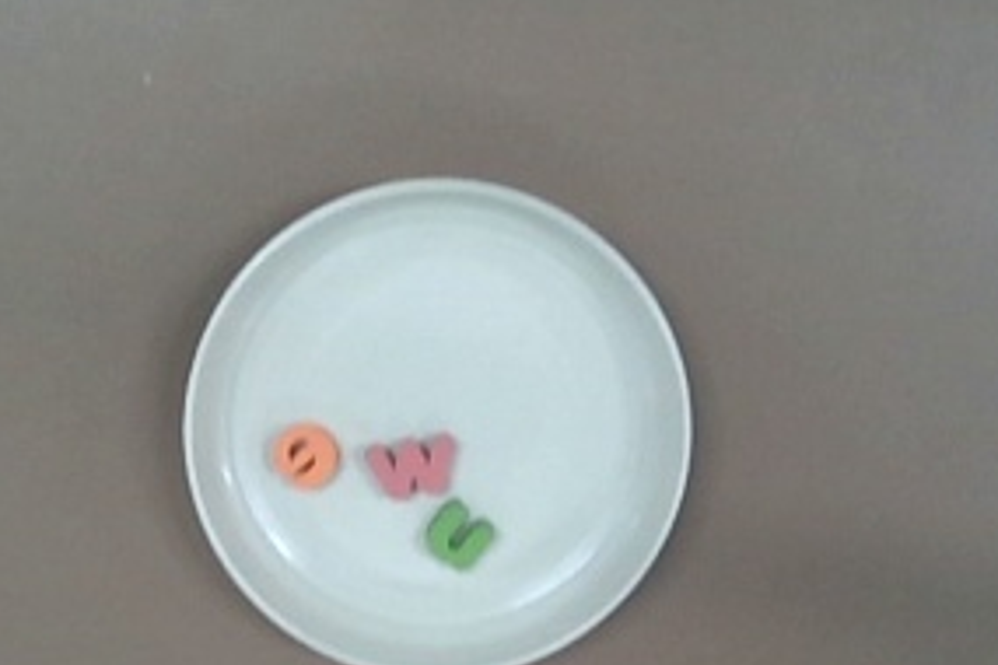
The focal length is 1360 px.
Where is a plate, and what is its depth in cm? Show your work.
Position in the image: (421, 309)
Opposite edges: (187, 428), (688, 428)
Apparent size = 688 − 187 = 501 px
True size ≈ 19.6 cm
Distance = focal length × true size / apparent size = 1360 × 19.6 / 501 = 53.2 cm
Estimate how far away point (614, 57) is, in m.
0.516
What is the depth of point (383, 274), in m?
0.530
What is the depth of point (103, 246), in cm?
53.4
